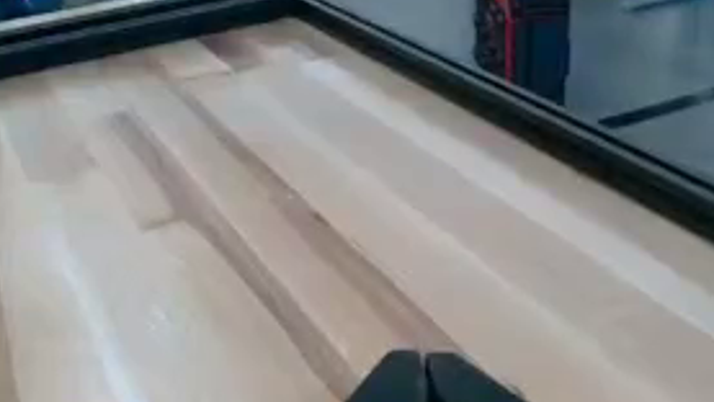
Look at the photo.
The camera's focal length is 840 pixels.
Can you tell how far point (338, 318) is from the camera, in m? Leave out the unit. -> 0.342
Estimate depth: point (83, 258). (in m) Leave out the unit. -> 0.400
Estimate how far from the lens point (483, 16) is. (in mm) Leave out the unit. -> 2312
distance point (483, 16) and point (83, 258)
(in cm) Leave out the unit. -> 203.9
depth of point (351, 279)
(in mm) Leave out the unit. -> 367
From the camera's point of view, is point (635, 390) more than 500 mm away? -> No.
